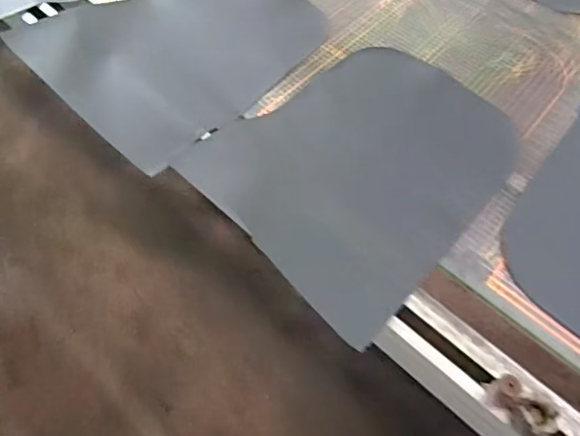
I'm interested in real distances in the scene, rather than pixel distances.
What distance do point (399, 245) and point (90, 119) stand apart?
43.4 cm

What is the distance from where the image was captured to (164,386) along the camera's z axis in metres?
1.306

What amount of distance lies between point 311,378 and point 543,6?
96.4 cm

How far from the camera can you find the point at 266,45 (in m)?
0.828

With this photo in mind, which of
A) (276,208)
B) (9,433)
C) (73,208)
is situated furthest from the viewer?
(73,208)

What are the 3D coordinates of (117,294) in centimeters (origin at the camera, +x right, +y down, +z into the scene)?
(-43.6, 18.5, 134.9)

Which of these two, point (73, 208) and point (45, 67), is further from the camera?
point (73, 208)

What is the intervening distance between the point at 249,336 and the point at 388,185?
0.765 metres

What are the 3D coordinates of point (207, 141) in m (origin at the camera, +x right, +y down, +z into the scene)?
(-0.115, -0.109, 0.711)

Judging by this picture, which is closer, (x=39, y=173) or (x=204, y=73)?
(x=204, y=73)

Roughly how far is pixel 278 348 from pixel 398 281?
0.757 meters

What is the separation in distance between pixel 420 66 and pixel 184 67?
378 mm

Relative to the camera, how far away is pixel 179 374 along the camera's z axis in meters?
1.317

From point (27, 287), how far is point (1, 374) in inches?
7.85

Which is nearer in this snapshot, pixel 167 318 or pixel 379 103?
pixel 379 103

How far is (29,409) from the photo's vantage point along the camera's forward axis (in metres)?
1.251

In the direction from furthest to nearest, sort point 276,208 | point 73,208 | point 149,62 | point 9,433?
point 73,208 → point 9,433 → point 149,62 → point 276,208

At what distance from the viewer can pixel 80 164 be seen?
142.0 centimetres

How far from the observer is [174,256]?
136.9 centimetres

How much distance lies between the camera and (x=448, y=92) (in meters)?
0.794

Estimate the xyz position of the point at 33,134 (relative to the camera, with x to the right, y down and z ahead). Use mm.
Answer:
(-736, -245, 1466)

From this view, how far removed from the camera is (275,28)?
0.848 metres

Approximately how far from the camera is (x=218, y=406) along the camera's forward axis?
51.48 inches
